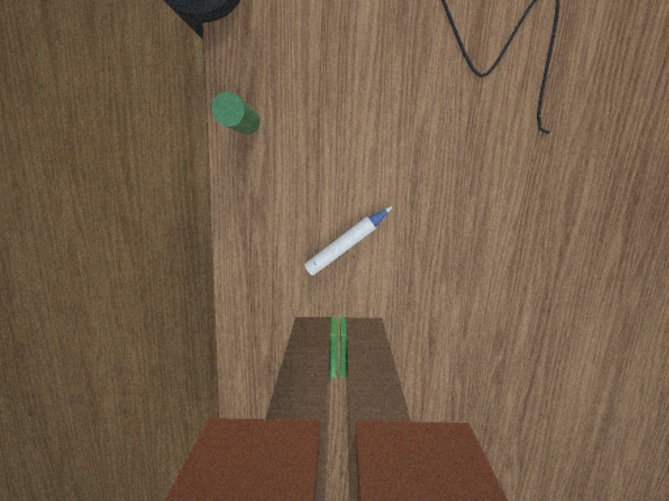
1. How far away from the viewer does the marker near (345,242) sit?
It's roughly 338 millimetres from the lens.
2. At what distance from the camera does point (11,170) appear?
Point (11,170) sits about 1077 millimetres away.
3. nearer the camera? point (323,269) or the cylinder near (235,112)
Looks like the cylinder near (235,112).
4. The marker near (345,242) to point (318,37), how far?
About 201 millimetres.
